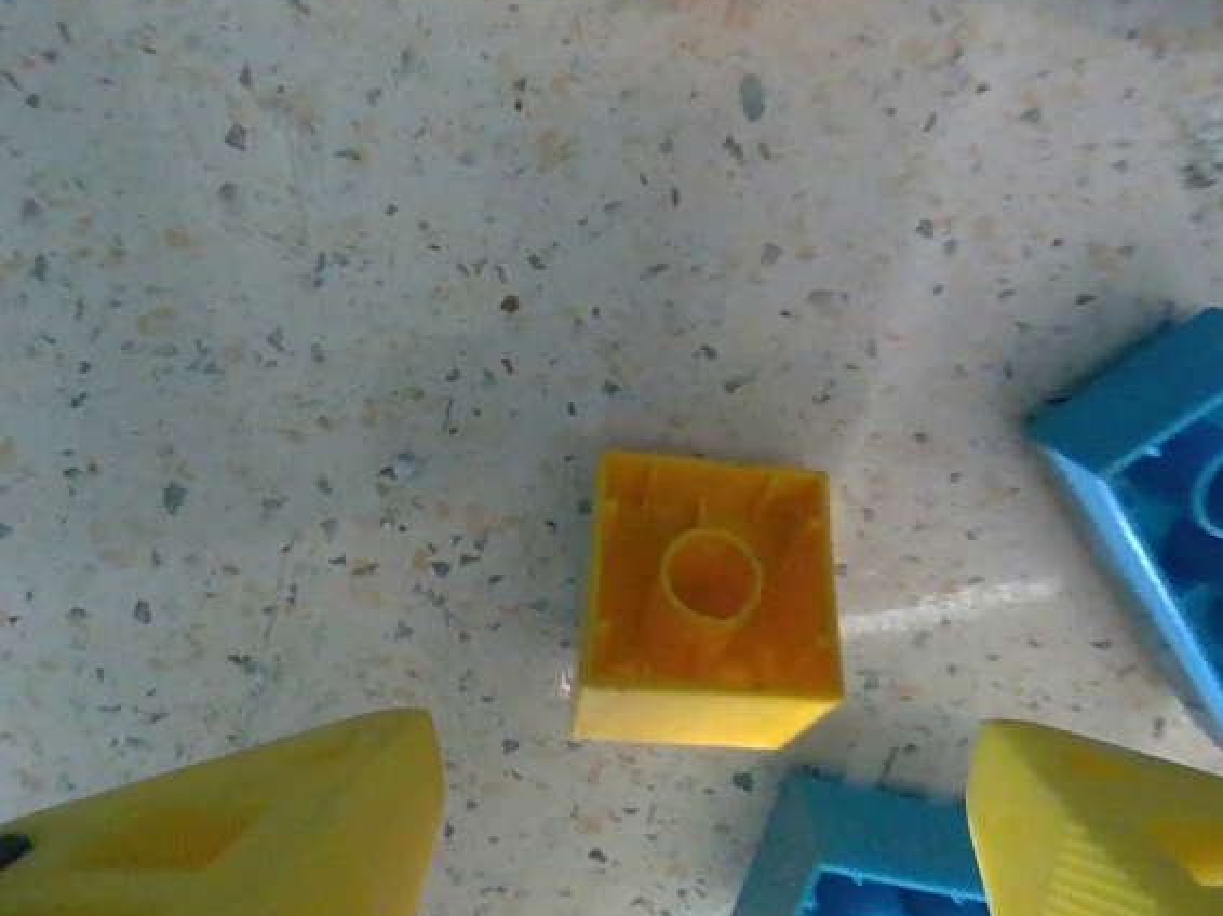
If the photo is revealed on screen with a downward wipe, which of the yellow brick at (711, 627) or the blue brick at (865, 899) shows up first? Format: JSON
Answer: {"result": "the yellow brick"}
If the goal is to get the blue brick at (865, 899) farther from the photo's vertical midline, should I tap its right or left side? Format: JSON
Answer: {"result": "left"}
Would turning the camera right swing it away from or toward the blue brick at (865, 899)? Format: JSON
Answer: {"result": "toward"}
